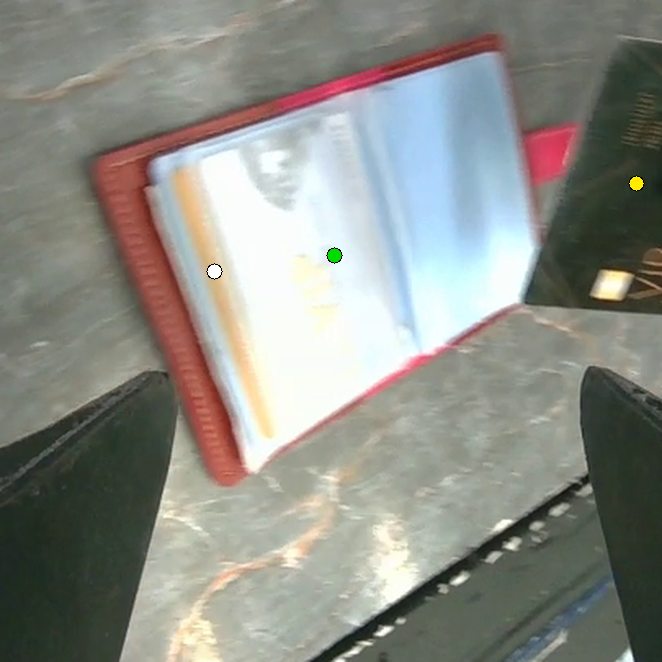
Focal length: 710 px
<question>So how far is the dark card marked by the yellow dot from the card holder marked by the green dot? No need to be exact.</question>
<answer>approx. 4 inches</answer>
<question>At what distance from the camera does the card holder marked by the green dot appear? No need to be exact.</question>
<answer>approx. 9 inches</answer>
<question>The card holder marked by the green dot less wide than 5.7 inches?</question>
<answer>yes</answer>
